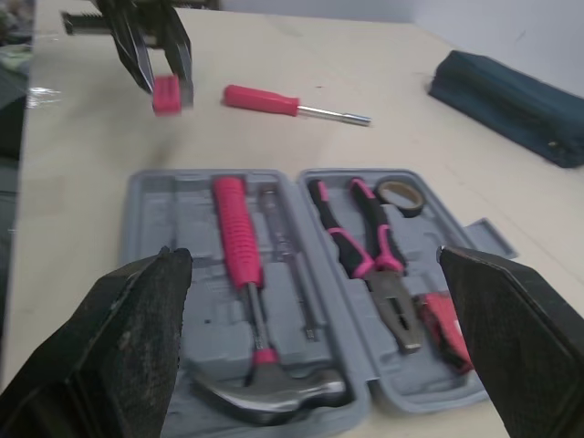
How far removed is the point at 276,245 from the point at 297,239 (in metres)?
0.01

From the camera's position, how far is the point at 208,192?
0.26m

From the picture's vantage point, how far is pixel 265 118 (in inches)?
15.09

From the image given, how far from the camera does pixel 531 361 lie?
0.205ft

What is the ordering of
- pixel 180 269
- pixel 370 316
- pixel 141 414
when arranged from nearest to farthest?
pixel 141 414 → pixel 180 269 → pixel 370 316

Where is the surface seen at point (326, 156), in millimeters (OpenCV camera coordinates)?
(31, -61, 348)

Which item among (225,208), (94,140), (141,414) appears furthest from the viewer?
(94,140)

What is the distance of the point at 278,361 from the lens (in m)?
0.18

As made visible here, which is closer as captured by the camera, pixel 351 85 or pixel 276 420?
pixel 276 420

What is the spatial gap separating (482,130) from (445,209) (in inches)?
9.95

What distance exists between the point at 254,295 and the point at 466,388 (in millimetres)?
122

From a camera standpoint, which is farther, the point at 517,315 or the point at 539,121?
the point at 539,121

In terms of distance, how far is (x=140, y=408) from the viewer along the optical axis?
6.3 centimetres

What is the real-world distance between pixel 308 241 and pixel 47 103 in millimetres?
282

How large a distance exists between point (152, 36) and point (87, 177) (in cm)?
11.8

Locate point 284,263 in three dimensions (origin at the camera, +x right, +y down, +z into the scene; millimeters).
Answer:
(-7, 28, 224)

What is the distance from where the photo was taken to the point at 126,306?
0.207ft

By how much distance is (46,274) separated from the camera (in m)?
0.20

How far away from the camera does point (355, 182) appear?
11.54 inches

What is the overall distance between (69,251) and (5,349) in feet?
0.20

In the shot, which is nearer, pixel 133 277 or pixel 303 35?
pixel 133 277

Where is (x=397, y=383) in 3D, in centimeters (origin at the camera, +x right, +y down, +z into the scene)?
(5.2, 8.4, 18.1)

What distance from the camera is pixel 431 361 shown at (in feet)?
0.64
